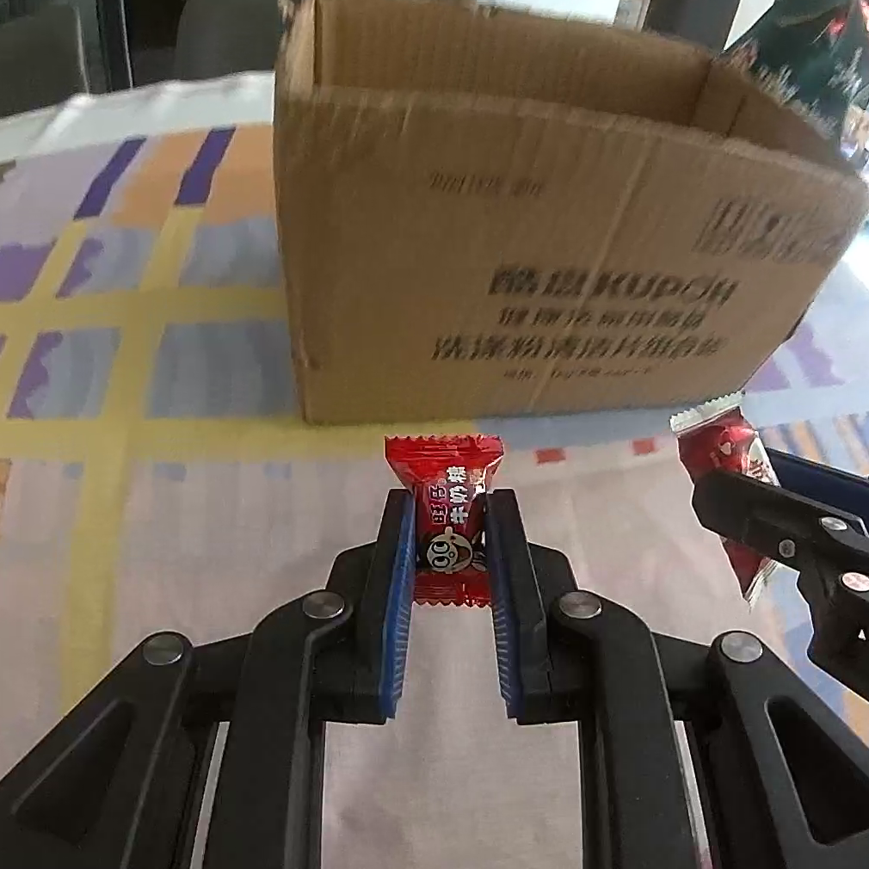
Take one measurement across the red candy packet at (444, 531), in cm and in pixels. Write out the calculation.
Actual size ≈ 4.2 cm
Edges: (444, 436), (444, 604)
Size in pixels = 604 − 436 = 168 px
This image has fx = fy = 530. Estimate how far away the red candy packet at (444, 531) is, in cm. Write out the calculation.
Depth = focal length × actual size ÷ size in pixels = 530 × 4.2 ÷ 168 = 13.2 cm
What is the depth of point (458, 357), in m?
0.203
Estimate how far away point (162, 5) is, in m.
2.255
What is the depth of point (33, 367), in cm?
22.6
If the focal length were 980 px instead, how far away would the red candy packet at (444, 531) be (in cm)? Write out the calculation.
Depth = focal length × actual size ÷ size in pixels = 980 × 4.2 ÷ 168 = 24.5 cm
